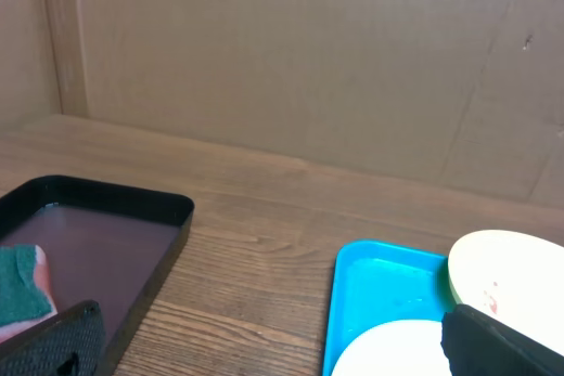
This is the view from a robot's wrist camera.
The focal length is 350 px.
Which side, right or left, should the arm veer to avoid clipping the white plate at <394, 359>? Left.
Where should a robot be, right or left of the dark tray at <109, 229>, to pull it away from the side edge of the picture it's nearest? Right.
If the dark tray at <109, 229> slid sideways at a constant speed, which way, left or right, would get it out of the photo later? Right.
